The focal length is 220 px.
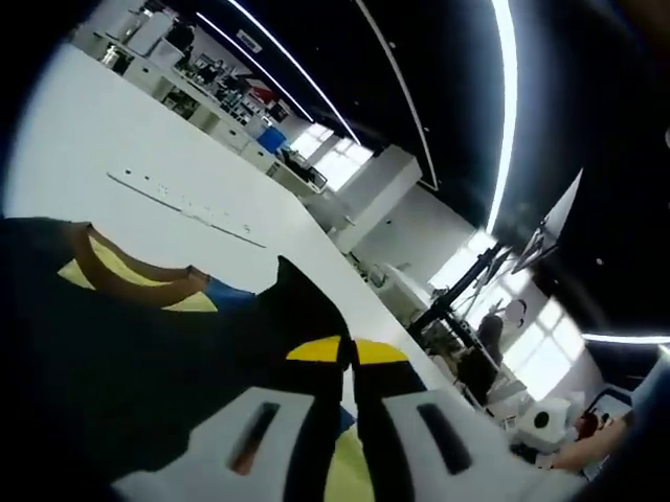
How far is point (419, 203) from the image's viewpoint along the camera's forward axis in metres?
4.962

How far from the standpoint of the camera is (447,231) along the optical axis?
14.757 ft

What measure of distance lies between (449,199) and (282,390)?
5.384 m

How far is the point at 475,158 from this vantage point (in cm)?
289.3

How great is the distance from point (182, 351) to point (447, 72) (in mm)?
3054

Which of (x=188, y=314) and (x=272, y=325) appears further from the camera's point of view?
(x=272, y=325)

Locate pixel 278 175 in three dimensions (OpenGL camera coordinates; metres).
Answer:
(-0.768, 0.823, -2.406)

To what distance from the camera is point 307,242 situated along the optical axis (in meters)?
0.572

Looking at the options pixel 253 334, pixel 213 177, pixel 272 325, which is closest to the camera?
pixel 253 334

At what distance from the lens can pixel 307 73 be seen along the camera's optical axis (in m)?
3.674

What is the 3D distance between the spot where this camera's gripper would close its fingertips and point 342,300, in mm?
315

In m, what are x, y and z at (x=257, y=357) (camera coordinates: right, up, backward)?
(-0.072, -0.091, -0.153)

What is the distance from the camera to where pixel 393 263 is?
4769 millimetres

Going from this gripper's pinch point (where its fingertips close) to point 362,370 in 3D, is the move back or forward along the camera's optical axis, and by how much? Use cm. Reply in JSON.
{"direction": "back", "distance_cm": 4.1}

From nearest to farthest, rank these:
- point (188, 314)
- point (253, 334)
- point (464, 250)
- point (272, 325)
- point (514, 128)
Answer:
point (188, 314) → point (253, 334) → point (272, 325) → point (514, 128) → point (464, 250)

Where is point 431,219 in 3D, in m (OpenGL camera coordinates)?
(1.975, 0.606, -4.730)

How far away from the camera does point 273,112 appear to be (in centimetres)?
396.4

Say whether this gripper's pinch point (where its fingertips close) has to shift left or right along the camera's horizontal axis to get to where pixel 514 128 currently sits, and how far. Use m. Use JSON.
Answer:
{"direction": "right", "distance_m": 1.571}

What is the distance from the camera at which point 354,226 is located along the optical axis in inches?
166.39

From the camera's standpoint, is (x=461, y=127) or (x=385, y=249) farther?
(x=385, y=249)

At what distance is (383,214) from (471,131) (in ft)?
8.310

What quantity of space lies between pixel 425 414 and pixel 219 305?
167mm

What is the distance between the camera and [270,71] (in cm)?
436.2

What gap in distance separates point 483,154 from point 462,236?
210.0cm

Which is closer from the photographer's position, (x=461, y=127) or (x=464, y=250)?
(x=461, y=127)

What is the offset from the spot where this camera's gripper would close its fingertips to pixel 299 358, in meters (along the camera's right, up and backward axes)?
(-0.019, -0.002, 0.032)

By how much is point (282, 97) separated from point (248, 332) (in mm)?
7253
